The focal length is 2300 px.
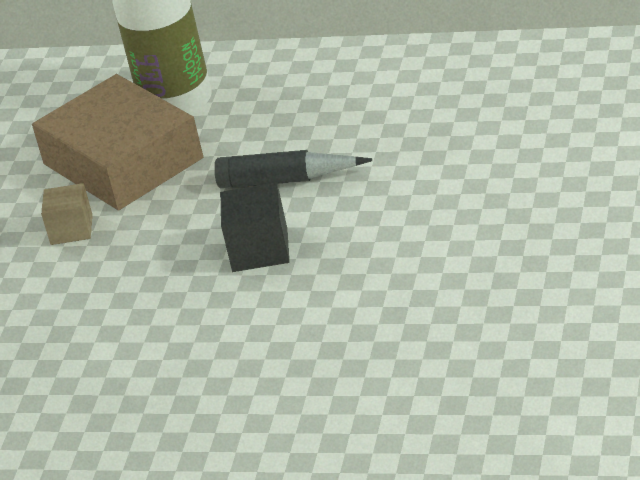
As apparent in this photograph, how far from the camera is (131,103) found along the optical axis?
135.3 centimetres

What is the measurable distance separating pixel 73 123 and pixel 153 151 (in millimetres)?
57

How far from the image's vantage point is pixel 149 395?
46.75 inches

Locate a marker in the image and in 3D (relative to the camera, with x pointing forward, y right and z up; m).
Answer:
(279,167), at (1.305, -0.023, 0.041)

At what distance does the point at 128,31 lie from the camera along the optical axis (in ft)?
4.456

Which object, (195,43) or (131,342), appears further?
(195,43)

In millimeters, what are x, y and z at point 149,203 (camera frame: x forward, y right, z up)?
(1323, -98, 21)

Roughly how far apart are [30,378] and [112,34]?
599 mm

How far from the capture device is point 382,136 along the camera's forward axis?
4.388ft

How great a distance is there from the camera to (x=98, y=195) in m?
1.332

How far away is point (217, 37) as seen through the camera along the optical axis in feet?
5.744

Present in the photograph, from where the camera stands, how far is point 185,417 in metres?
1.169

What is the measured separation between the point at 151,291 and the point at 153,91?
170 millimetres

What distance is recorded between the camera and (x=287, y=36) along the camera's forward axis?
1738mm

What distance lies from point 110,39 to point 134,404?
637 millimetres

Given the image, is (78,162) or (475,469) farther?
(78,162)

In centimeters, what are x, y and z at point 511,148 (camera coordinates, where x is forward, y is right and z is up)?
(130.7, 10.9, 5.2)

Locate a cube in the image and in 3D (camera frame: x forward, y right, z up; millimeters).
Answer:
(67, 214), at (1294, -142, 14)

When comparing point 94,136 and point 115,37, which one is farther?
point 115,37
